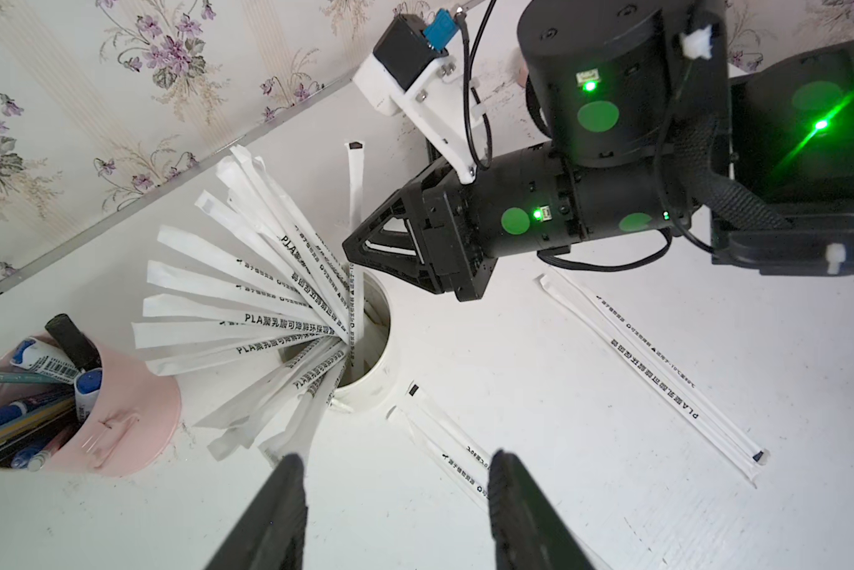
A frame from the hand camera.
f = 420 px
**Question:** Is the straws at [236, 308] leftward or rightward of the gripper?
**Answer:** left

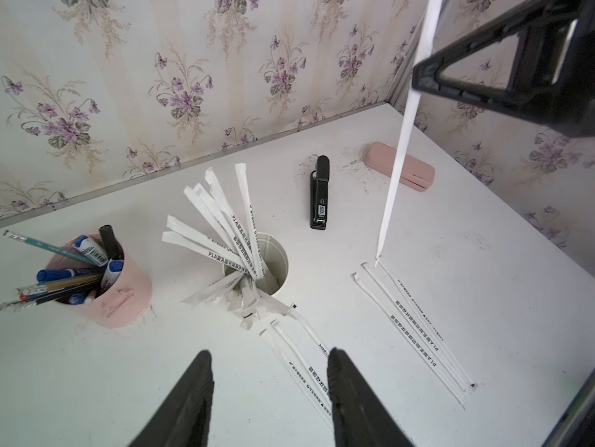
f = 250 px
**Question:** Is the pink pen cup leftward or rightward of the gripper?
**Answer:** left

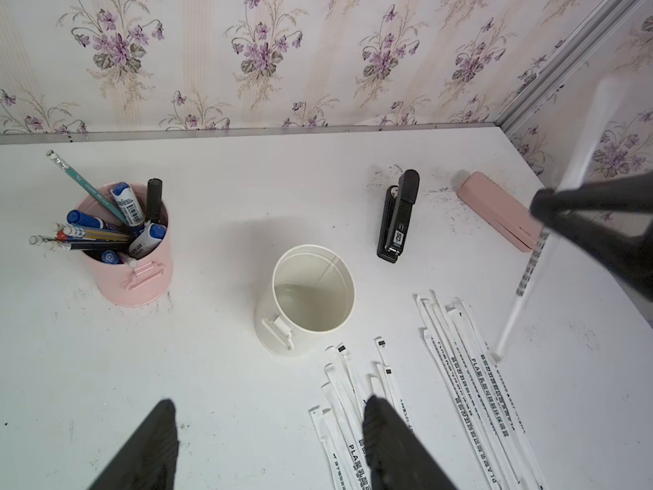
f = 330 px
**Question:** Is the pink pen cup leftward or rightward of the gripper?
**Answer:** left

